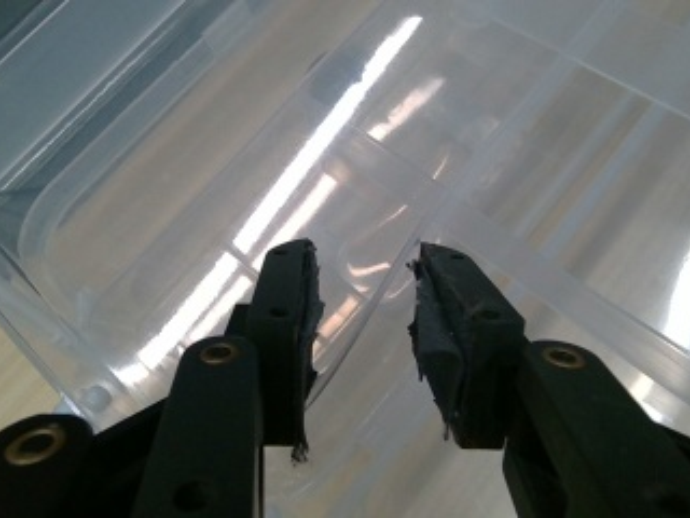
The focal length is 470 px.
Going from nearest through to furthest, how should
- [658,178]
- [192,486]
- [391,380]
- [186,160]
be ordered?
[192,486]
[391,380]
[658,178]
[186,160]

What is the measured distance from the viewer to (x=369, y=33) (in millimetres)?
322

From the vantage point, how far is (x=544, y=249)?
0.26m

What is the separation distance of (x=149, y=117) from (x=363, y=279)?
0.19 meters

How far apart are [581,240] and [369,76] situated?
0.545ft

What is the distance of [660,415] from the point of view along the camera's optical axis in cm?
23.2

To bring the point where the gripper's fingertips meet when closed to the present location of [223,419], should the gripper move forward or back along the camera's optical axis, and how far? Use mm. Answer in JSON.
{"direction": "back", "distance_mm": 55}

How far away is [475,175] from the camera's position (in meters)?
0.28

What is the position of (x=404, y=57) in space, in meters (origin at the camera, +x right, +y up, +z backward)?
(0.039, 0.135, -0.314)

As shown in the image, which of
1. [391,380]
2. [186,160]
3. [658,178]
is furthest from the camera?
[186,160]

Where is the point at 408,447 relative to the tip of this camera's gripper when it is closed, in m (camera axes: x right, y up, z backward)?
(0.027, -0.088, -0.125)

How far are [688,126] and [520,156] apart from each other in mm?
97

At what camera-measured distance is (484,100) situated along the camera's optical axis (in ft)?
0.98

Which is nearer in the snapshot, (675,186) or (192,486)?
(192,486)

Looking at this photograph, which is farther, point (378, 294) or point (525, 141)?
point (525, 141)

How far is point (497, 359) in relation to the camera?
0.256 ft

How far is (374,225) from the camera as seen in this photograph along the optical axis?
27.9 centimetres

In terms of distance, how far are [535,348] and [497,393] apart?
1.0cm

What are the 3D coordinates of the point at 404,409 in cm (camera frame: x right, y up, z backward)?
(3.1, -7.8, -24.4)

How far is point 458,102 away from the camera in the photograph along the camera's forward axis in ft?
0.98

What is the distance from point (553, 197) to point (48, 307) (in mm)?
310

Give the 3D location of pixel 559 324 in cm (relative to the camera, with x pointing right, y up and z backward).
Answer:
(11.2, -3.5, -25.0)

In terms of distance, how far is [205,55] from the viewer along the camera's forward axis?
329 mm

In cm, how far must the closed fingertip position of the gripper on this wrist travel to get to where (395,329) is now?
14.9

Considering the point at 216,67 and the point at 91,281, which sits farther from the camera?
the point at 216,67

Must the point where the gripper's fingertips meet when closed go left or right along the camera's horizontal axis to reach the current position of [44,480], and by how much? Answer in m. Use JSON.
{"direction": "left", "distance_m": 0.038}

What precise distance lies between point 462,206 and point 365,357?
0.342 feet
